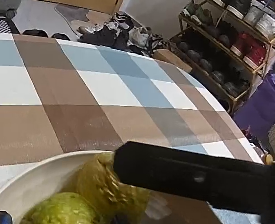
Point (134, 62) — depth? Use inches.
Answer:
21.1 in.
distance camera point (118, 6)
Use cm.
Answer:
338.2 cm.
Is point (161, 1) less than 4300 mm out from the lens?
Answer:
Yes.
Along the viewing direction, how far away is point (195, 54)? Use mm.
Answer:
2187 mm.
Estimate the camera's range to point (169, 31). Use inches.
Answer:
114.0 in.
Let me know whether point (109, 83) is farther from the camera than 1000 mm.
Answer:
No.
